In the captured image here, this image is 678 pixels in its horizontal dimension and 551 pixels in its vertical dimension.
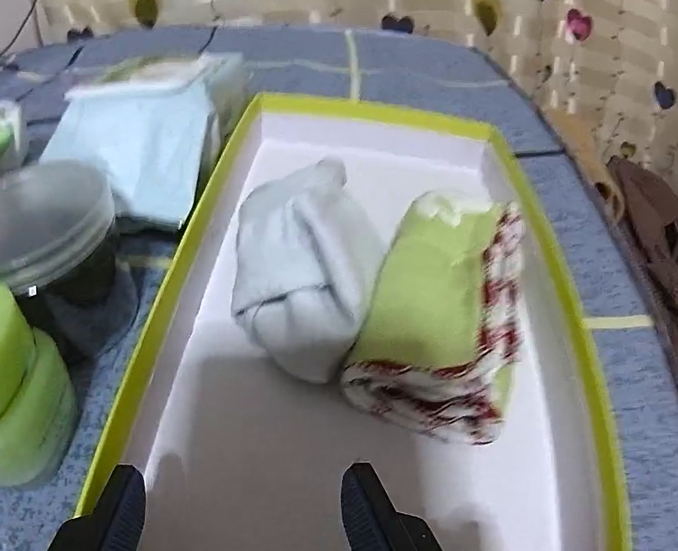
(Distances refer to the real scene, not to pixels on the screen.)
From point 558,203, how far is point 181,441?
26.1cm

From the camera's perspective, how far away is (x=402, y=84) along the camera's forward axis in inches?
16.44

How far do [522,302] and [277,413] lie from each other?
0.420ft

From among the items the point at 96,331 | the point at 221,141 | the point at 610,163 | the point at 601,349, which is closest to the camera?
the point at 96,331

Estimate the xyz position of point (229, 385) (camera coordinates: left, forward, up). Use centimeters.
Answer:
(3.9, 16.4, -4.0)

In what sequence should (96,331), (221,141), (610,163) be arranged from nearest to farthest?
(96,331) → (221,141) → (610,163)

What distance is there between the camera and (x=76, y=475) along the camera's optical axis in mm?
130

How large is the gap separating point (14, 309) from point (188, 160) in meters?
0.10

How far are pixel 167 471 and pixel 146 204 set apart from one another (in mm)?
111

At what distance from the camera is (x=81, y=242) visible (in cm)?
13.9

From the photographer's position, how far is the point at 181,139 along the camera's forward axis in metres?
0.19

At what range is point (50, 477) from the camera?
0.416 feet

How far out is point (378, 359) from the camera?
0.470ft

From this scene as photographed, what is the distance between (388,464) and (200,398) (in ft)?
0.23

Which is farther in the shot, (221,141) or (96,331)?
(221,141)

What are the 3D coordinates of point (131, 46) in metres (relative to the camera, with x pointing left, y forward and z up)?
(0.237, 0.498, 0.297)

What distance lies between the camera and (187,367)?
0.17 m

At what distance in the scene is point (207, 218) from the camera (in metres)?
0.20

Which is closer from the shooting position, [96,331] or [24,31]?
[96,331]

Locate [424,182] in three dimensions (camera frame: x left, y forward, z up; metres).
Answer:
(-0.053, 0.284, 0.058)

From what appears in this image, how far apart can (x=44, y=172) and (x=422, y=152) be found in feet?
0.73

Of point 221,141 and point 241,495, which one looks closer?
point 241,495

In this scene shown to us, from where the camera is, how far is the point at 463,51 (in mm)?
535
